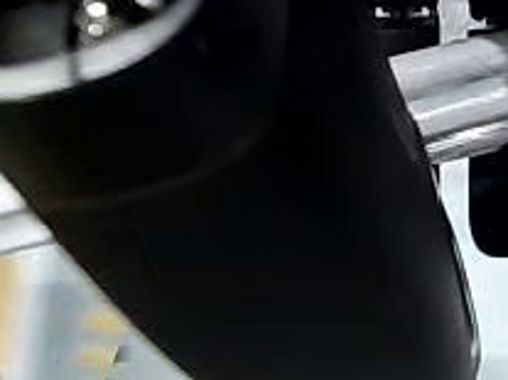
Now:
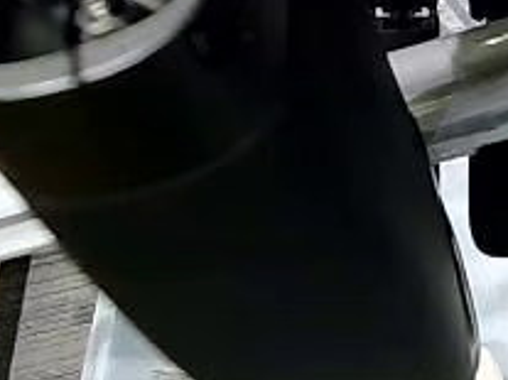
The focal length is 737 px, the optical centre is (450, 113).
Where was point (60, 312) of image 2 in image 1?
hidden
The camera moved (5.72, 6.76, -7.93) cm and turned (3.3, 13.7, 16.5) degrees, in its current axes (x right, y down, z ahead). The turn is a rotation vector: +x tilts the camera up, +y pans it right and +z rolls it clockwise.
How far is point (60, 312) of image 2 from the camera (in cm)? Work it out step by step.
Same point in image 1: hidden, so can't triangulate
Depth by eye ≈ 75.5 cm
